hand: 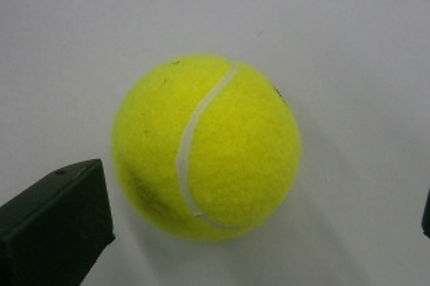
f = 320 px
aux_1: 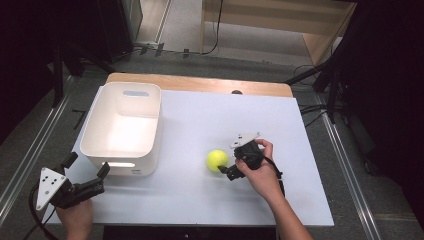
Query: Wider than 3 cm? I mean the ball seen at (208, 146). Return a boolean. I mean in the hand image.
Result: True
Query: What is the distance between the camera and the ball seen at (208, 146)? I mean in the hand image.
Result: Roughly 8.7 cm.
